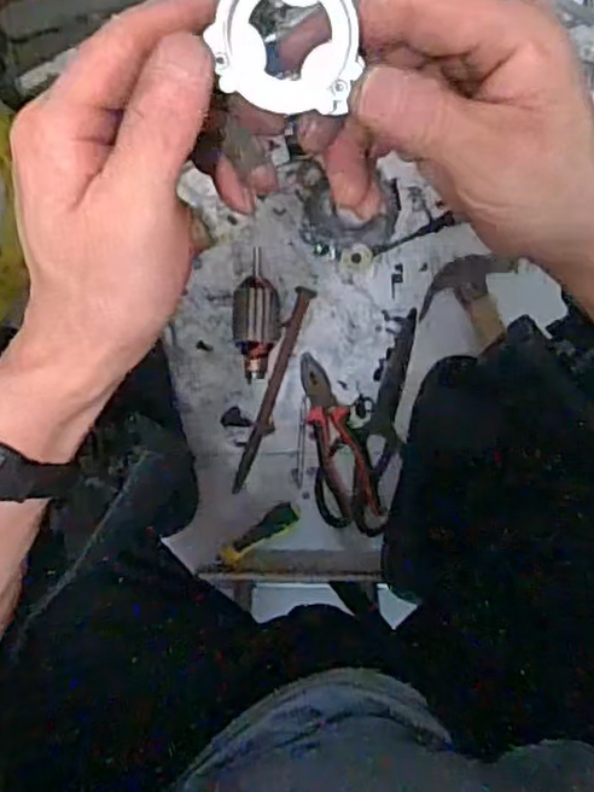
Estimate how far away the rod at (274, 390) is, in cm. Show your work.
Edges: (307, 287), (239, 493)
Real size across the line of sight ~ 25.1 cm
Size in pixels = sqrt((307 - 239)**2 + (493 - 287)**2) = 217 px
Focal length ~ 770 px
Distance = focal length * real size / size in pixels = 770 * 25.1 / 217 = 89.1 cm
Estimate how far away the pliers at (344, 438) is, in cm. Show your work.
Edges: (310, 354), (356, 529)
Real size across the line of sight ~ 20.8 cm
Size in pixels = sqrt((356 - 310)**2 + (529 - 354)**2) = 181 px
Distance = focal length * real size / size in pixels = 770 * 20.8 / 181 = 88.5 cm
